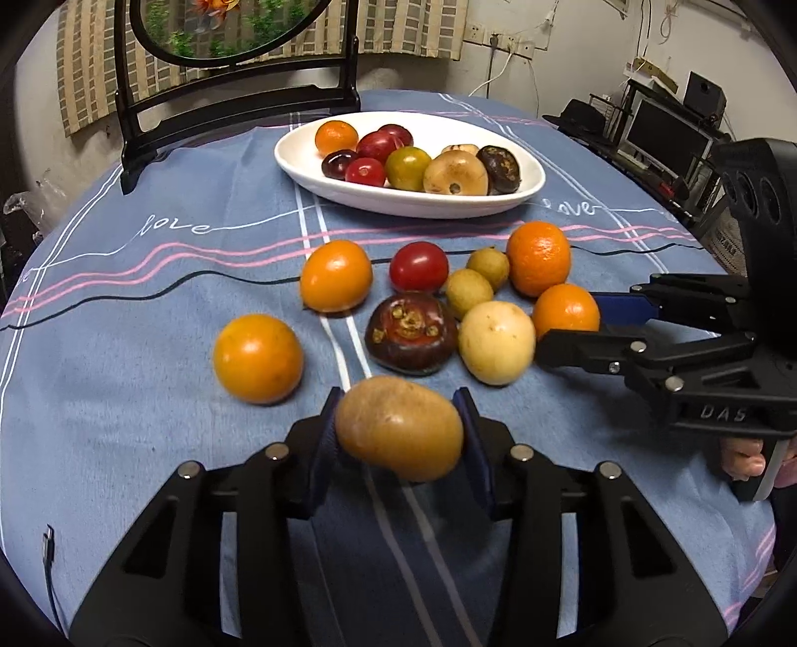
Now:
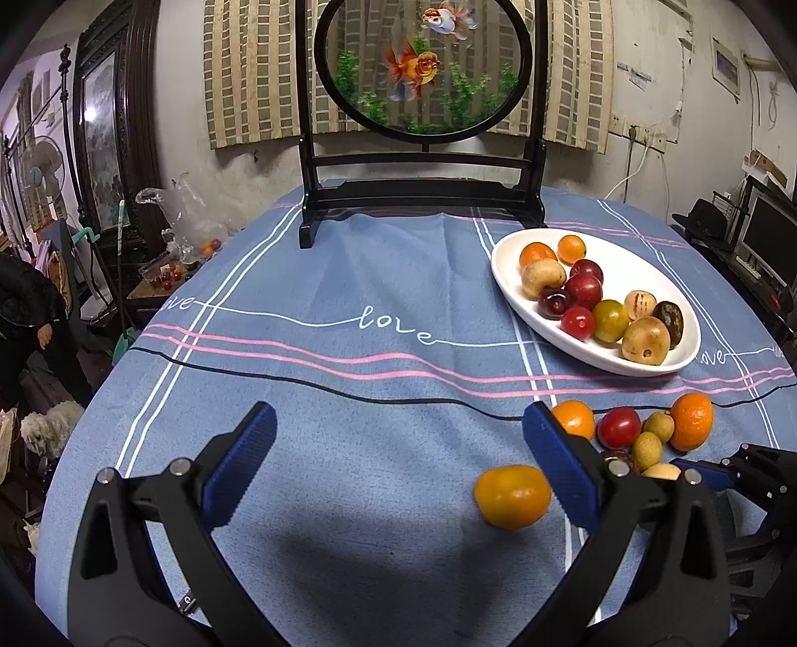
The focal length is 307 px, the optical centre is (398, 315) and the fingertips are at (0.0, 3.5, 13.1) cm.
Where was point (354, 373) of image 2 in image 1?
[134, 279]
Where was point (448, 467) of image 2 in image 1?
[205, 345]
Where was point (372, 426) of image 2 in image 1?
[139, 319]
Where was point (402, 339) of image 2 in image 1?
[175, 234]
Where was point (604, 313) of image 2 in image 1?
[397, 159]
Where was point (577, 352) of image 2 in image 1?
[364, 202]
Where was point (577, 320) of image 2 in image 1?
[359, 170]
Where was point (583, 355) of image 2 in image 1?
[371, 202]
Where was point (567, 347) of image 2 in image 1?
[352, 200]
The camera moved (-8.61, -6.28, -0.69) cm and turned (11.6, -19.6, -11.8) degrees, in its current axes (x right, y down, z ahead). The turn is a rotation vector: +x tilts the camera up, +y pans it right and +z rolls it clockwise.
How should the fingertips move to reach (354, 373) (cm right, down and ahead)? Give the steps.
Same point in image 1: (134, 279)
Lens distortion: too large to triangulate
Depth by eye ≈ 21.9 cm
Right of the camera = (x - centre x) · depth / focal length = (354 - 398) · 21.9 / 307 = -3.1 cm
Down from the camera = (y - centre y) · depth / focal length = (373 - 315) · 21.9 / 307 = 4.1 cm
From the fingertips = (right, down, depth) - fingertips = (-3.1, 4.1, 21.9) - (0.0, 3.5, 13.1) = (-3.1, 0.6, 8.8) cm
Between the fingers? no
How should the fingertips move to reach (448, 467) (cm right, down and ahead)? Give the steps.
Same point in image 1: (205, 345)
Lens distortion: too large to triangulate
Depth by eye ≈ 16.8 cm
Right of the camera ≈ 3.0 cm
Down from the camera ≈ 9.2 cm
From the fingertips = (right, down, depth) - fingertips = (3.0, 9.2, 16.8) - (0.0, 3.5, 13.1) = (3.0, 5.7, 3.7) cm
Between the fingers? no
